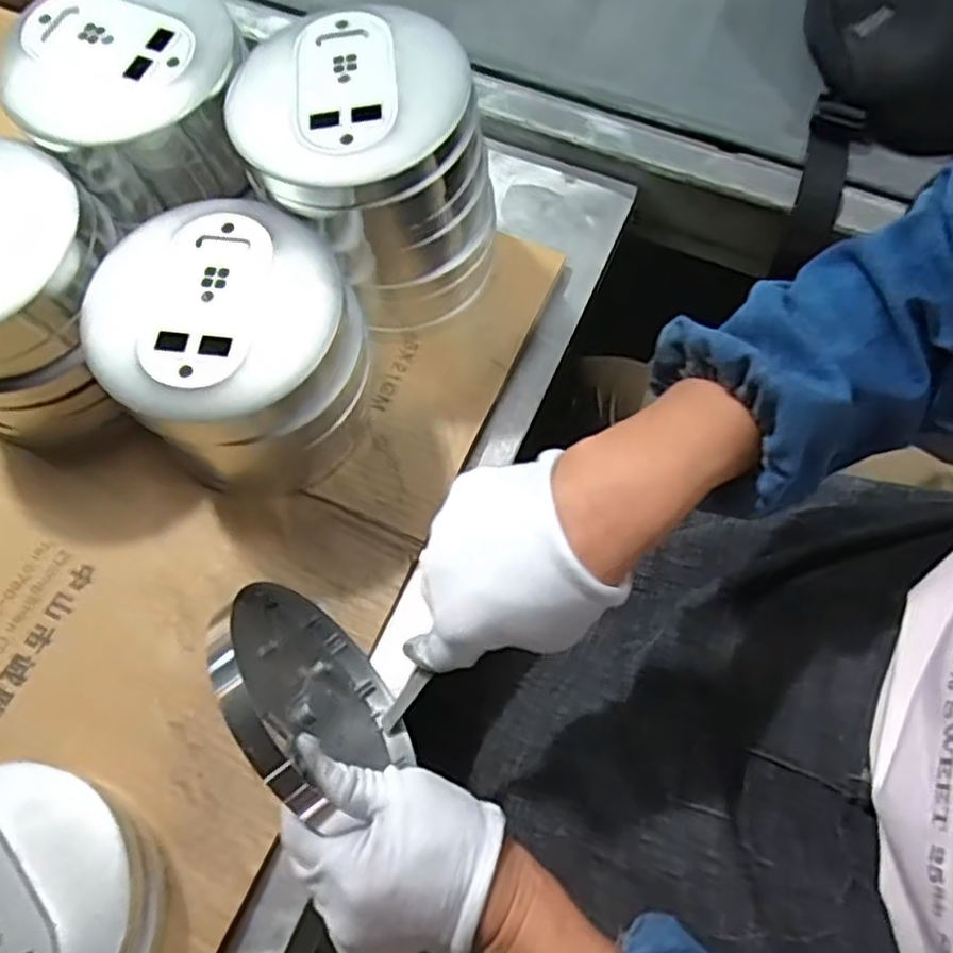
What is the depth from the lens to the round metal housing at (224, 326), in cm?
43.2
